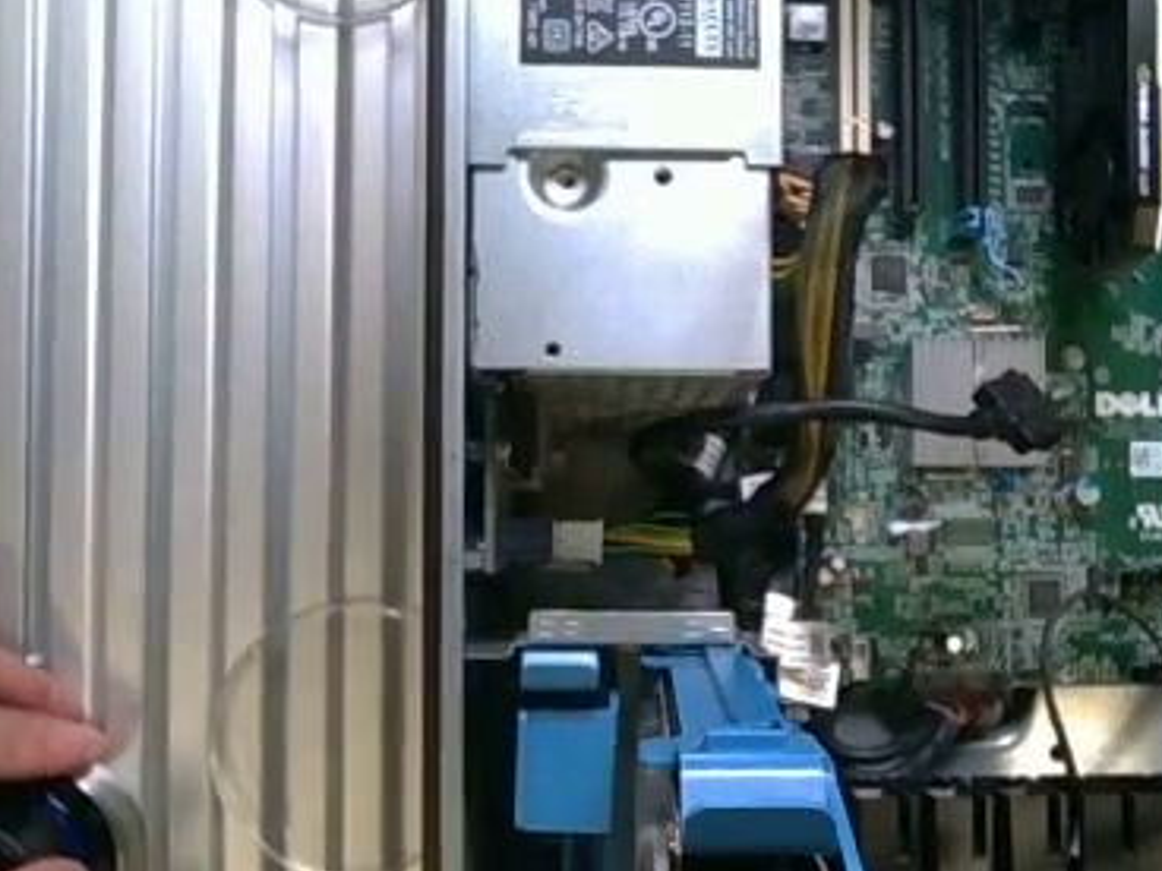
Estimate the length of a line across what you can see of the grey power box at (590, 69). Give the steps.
Physical size ~ 6.6 cm
Endpoints: (465, 69), (781, 69)
Size in the image = 781 - 465 = 316 px
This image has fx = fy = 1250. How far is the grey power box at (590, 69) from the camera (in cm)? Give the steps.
Depth = focal length * physical size / size in the image = 1250 * 6.6 / 316 = 26.1 cm
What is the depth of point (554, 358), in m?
0.260
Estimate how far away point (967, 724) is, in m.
0.408
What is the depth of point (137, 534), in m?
0.426
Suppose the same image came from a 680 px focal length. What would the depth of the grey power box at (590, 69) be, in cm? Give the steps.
Depth = focal length * physical size / size in the image = 680 * 6.6 / 316 = 14.2 cm
